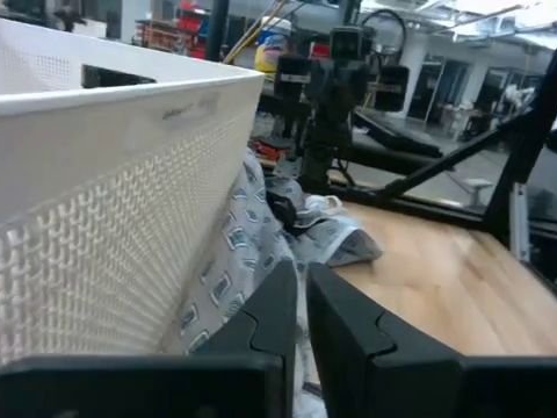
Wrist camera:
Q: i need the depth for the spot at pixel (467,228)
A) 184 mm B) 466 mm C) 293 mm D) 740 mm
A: D) 740 mm
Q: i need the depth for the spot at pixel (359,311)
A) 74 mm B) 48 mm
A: A) 74 mm
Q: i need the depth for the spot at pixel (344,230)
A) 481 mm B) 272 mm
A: A) 481 mm
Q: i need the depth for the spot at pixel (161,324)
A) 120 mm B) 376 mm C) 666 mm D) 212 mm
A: D) 212 mm
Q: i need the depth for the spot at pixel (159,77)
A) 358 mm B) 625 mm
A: A) 358 mm
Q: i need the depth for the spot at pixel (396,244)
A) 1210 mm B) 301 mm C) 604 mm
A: C) 604 mm
